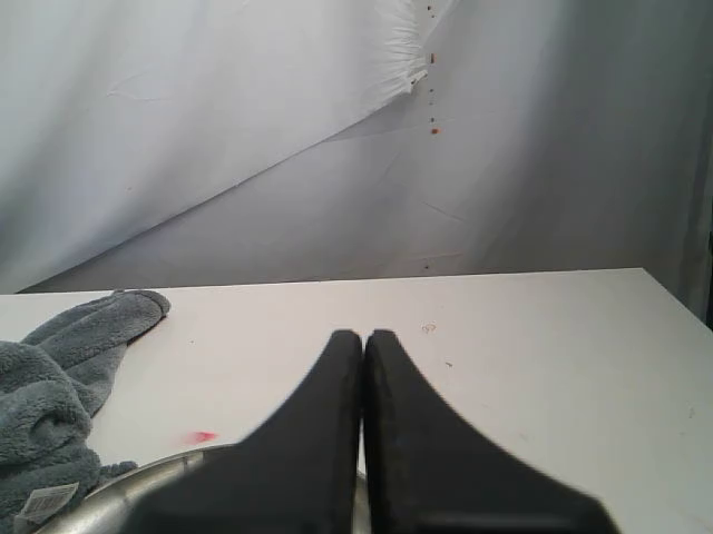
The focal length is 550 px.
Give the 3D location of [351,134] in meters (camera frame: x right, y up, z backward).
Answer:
(-0.007, 0.183, -0.907)

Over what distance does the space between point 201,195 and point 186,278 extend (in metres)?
0.169

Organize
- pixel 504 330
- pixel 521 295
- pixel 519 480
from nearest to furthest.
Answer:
pixel 519 480, pixel 504 330, pixel 521 295

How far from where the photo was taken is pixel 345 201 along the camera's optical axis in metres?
0.950

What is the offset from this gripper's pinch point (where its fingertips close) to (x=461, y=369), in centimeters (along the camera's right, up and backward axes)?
(9.7, -8.2, -39.0)

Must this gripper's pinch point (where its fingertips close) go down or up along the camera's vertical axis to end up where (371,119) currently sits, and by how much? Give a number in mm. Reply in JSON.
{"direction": "up", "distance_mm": 239}

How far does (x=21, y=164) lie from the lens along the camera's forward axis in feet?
2.973

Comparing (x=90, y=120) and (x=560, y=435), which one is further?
(x=90, y=120)

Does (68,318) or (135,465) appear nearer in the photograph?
(135,465)

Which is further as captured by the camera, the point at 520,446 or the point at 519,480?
the point at 520,446

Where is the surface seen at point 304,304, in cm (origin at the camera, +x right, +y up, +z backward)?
(-6.1, -7.1, -65.1)

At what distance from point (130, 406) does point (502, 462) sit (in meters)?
0.488

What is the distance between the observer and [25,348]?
0.413 meters

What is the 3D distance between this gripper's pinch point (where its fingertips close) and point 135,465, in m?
0.353

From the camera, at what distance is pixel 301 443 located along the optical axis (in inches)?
2.81

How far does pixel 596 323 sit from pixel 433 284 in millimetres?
189

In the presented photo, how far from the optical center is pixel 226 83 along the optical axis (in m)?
0.863

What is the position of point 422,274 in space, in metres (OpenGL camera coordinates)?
(0.123, -0.054, -1.010)

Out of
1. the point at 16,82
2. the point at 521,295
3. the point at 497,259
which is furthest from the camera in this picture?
the point at 497,259

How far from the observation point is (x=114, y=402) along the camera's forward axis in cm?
49.7

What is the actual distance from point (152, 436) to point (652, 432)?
1.286ft

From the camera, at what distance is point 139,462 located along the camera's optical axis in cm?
42.3

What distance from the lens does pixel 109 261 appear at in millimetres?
991

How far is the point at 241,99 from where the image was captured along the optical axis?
873 millimetres

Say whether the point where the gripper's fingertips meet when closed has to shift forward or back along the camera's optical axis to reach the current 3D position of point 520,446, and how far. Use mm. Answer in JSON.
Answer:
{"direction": "forward", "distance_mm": 294}

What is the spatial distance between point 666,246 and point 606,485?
731 millimetres

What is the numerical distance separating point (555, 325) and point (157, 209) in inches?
26.61
